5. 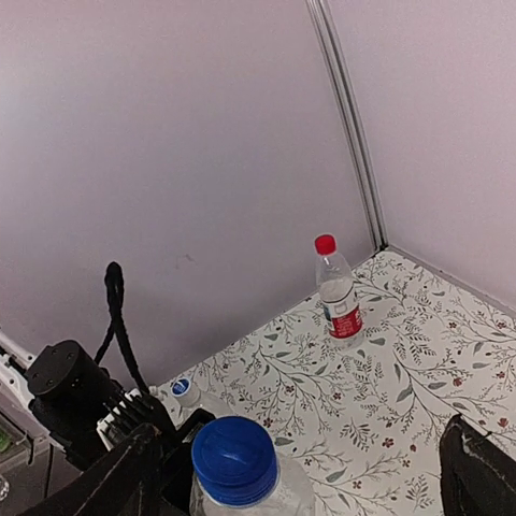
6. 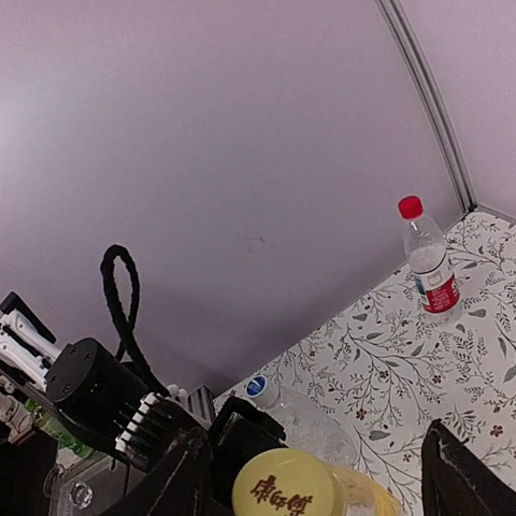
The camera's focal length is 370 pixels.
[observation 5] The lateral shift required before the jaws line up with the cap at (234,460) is two centimetres to the left.
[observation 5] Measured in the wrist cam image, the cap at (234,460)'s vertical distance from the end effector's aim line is two centimetres down.
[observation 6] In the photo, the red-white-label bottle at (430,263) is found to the right of the gripper.
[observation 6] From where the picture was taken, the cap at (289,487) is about nine centimetres away.
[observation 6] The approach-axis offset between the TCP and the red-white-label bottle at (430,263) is thirty-nine centimetres.
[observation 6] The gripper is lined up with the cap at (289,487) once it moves one centimetre to the left and one centimetre down.
